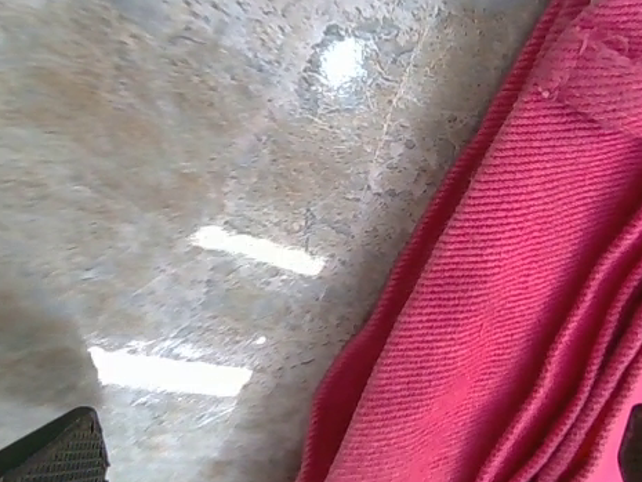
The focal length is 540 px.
### What's the depth to the pants at <536, 301>, in mm?
105 mm

### i need the depth for pixel <434, 101>
Answer in mm.
99 mm

### Give the depth of pixel <366, 296> relative to the camera. Answer in mm.
116 mm

